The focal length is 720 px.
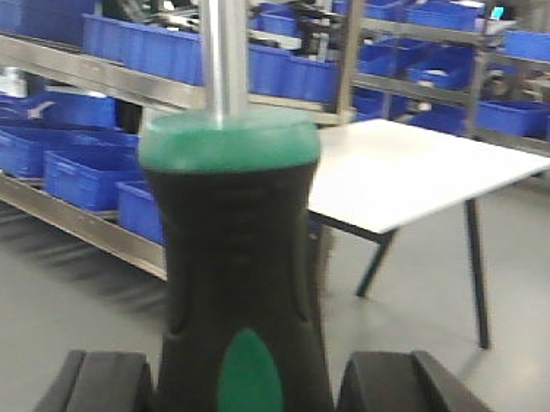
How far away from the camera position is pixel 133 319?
247.3 centimetres

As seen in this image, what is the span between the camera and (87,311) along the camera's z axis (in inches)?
97.62

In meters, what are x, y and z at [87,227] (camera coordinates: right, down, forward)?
(-0.633, 0.072, 2.422)

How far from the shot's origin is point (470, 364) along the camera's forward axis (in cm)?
244.9

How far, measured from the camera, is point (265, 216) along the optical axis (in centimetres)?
10.1

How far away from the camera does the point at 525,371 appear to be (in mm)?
2449

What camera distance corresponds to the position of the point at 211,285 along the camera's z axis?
0.335 feet

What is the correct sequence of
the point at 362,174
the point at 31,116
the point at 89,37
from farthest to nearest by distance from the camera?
the point at 31,116 > the point at 89,37 > the point at 362,174

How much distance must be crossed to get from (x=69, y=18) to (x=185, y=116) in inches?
132.65

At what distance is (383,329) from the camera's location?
2.615 metres

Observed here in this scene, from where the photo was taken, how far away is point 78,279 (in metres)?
2.703

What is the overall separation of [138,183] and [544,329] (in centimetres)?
160.7

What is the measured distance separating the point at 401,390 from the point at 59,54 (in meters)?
2.405

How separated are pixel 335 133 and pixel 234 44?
92.20 inches

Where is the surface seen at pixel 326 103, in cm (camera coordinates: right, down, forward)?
(18.1, -36.1, 254.5)

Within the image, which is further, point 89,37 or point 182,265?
point 89,37

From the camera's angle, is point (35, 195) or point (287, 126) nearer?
point (287, 126)

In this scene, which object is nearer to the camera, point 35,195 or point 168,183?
point 168,183

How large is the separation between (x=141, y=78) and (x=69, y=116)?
1.323m

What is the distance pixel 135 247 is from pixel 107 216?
20.7 centimetres

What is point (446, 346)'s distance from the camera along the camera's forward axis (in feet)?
8.332

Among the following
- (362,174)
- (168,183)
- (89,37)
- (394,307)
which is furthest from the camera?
(394,307)

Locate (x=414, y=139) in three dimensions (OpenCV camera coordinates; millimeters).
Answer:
(468, -223, 2453)
